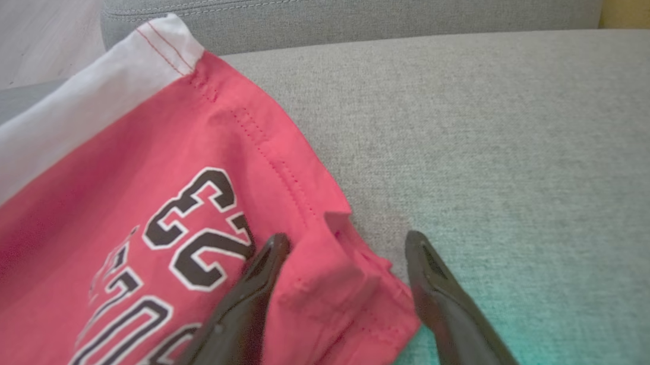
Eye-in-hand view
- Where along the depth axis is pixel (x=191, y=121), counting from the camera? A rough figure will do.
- The camera is 13 cm from pixel (x=191, y=121).
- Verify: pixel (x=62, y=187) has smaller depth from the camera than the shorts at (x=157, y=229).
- no
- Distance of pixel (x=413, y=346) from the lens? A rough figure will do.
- Roughly 8 cm.
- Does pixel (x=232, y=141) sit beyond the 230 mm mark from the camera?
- no
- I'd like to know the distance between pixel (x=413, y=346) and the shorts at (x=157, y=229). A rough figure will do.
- Close to 9 cm.
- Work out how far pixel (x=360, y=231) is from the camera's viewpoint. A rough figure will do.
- Roughly 11 cm from the viewpoint.
